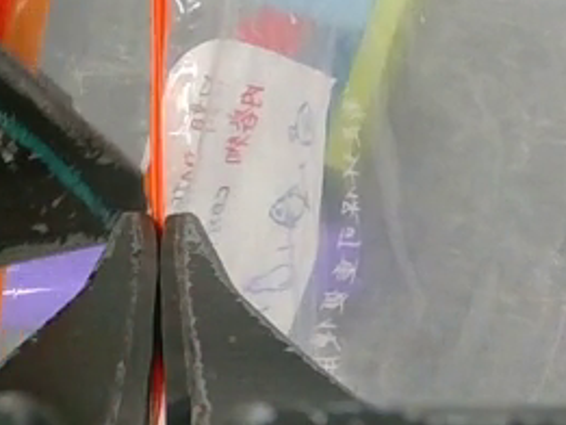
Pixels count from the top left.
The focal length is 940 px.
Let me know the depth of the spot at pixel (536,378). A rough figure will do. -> Depth: 306 millimetres.
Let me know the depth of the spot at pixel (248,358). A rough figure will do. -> Depth: 90 millimetres.
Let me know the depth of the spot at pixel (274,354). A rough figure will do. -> Depth: 92 millimetres.
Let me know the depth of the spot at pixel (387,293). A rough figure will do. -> Depth: 318 millimetres.
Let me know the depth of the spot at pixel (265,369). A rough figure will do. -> Depth: 88 millimetres.
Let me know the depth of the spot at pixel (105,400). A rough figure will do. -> Depth: 78 millimetres.
